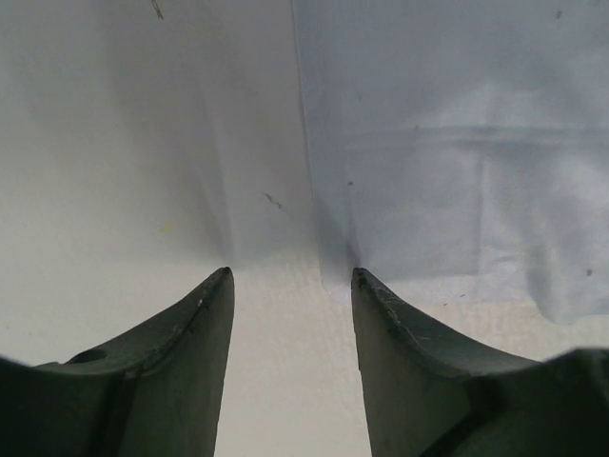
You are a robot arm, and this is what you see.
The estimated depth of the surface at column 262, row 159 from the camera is 137 millimeters.
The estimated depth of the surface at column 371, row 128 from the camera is 129 millimeters.
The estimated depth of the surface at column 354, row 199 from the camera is 140 millimeters.
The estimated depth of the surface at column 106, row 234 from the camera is 156 millimeters.
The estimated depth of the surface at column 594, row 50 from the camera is 113 millimeters.
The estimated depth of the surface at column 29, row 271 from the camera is 168 millimeters.
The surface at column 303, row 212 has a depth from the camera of 144 millimeters.
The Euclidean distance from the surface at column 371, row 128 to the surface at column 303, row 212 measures 37 millimeters.
